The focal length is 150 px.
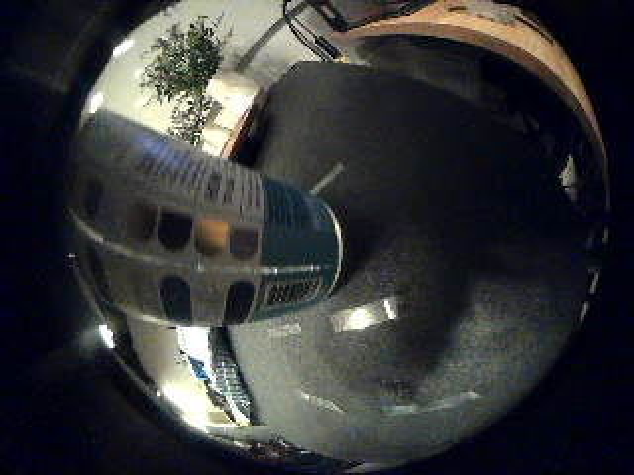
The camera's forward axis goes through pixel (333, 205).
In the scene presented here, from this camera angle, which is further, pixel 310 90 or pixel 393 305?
pixel 310 90

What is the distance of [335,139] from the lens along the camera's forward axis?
0.10 metres

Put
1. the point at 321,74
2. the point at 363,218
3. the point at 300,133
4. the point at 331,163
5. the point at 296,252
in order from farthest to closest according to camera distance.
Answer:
1. the point at 321,74
2. the point at 300,133
3. the point at 331,163
4. the point at 363,218
5. the point at 296,252

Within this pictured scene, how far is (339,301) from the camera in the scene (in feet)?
0.21

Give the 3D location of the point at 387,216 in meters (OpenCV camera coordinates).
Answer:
(0.022, 0.007, 0.063)

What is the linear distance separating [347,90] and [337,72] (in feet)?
0.19

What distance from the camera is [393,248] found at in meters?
0.06

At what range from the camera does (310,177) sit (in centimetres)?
10.7

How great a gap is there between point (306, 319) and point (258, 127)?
1.161 feet

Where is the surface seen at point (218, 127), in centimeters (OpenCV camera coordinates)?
(-33.9, -21.0, 32.7)

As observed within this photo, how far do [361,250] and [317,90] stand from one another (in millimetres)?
182

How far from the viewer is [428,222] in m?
0.05

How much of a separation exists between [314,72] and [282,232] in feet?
0.88

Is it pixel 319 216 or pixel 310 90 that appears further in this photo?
pixel 310 90

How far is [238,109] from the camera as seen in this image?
29.8cm

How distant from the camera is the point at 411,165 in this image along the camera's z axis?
6.2cm

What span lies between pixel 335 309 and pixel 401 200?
62mm

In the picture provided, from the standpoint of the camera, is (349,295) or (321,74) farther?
(321,74)

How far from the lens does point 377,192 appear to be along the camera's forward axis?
7.0 centimetres

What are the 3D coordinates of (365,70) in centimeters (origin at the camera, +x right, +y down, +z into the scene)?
(2.6, -11.9, 10.6)

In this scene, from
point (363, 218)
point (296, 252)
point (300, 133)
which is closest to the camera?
point (296, 252)

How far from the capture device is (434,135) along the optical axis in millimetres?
58
